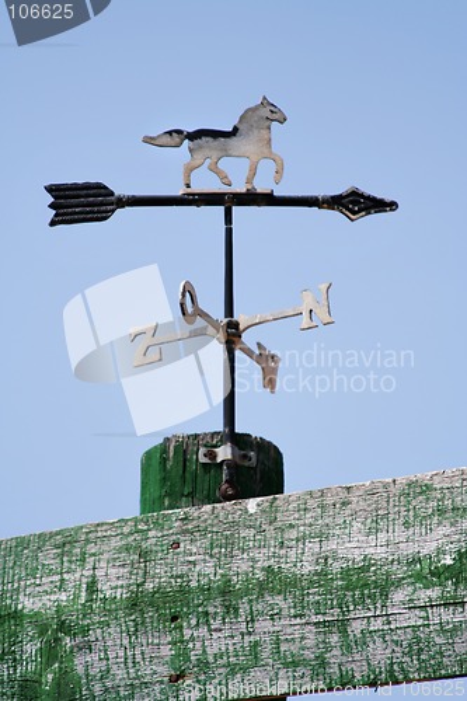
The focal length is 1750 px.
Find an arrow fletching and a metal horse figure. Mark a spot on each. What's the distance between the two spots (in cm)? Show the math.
Arrow fletching: at (80, 202), depth ~ 200.1 cm
Metal horse figure: at (230, 143), depth ~ 209.9 cm
Gap in the image plane ~ 18.9 cm
Depth gap = 209.9 - 200.1 = 9.8 cm
Straight-line distance = sqrt(gap in the image plane**2 + depth gap**2) = sqrt(18.9**2 + 9.8**2) = 21.3 cm
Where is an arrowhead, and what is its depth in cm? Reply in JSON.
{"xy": [359, 203], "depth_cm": 204.9}
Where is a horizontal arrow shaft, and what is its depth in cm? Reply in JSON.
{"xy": [110, 202], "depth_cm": 196.2}
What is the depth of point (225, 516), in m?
1.264
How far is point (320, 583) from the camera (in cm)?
122.7
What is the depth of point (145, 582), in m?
1.248
